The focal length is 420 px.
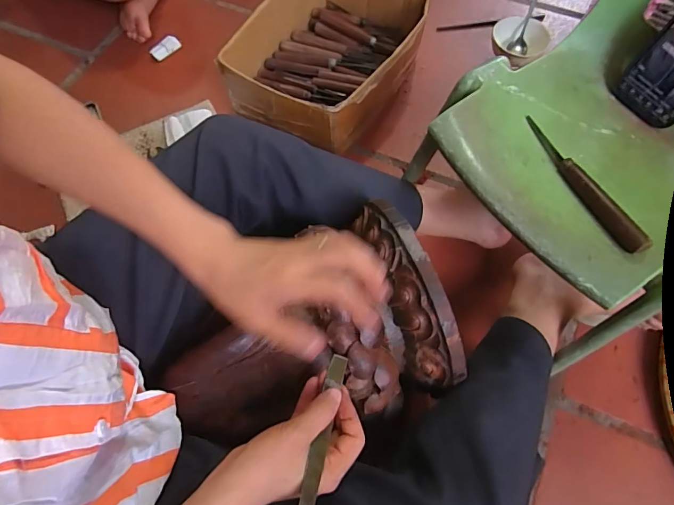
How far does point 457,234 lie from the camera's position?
24.25 inches

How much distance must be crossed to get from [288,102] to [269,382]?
40.9cm

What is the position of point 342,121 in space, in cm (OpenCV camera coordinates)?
(0.9, -20.2, 64.8)

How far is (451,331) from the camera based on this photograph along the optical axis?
1.347ft

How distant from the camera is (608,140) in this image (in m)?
0.466

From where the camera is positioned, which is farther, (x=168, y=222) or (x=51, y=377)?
(x=168, y=222)

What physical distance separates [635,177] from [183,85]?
79.4 cm

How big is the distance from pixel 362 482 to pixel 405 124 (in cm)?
60.5

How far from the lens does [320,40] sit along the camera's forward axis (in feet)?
2.583

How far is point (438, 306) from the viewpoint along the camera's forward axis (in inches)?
16.11

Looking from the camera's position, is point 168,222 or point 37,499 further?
point 168,222

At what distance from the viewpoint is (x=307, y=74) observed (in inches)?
29.35

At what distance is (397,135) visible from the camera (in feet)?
2.506

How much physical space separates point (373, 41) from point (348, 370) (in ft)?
2.046

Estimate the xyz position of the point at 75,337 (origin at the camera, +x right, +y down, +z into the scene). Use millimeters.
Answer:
(-172, 56, 278)

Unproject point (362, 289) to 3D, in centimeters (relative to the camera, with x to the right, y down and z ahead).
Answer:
(1.9, 2.8, 31.7)

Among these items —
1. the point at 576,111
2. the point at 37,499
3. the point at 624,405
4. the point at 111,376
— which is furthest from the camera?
the point at 624,405

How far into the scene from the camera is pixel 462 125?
46.0 cm

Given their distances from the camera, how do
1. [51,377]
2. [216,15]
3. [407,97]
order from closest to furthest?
[51,377] → [407,97] → [216,15]

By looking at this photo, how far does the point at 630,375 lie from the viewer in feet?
1.936

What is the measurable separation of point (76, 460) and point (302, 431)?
15.1 cm

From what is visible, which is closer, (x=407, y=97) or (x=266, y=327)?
(x=266, y=327)

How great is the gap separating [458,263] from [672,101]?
32.5 centimetres
